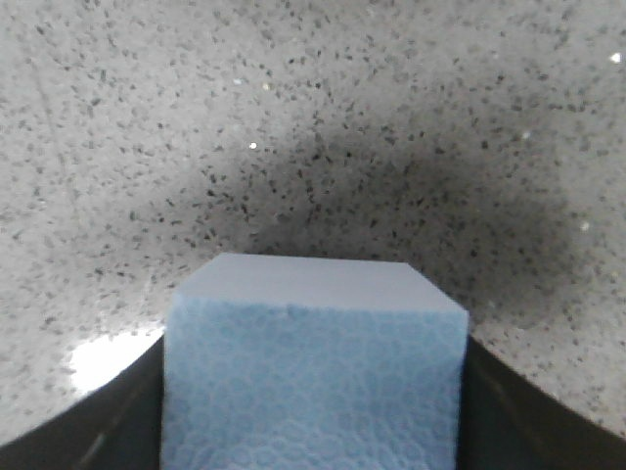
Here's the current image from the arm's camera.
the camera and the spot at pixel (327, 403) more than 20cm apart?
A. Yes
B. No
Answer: B
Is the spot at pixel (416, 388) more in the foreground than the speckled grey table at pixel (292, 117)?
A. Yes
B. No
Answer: A
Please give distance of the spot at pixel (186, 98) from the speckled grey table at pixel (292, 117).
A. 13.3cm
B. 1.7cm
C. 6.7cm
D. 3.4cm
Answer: D
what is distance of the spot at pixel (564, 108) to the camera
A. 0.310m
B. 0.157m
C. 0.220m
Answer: B
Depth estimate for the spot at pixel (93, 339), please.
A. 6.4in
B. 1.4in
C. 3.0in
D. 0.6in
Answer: A
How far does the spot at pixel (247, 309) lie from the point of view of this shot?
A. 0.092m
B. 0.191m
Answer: A
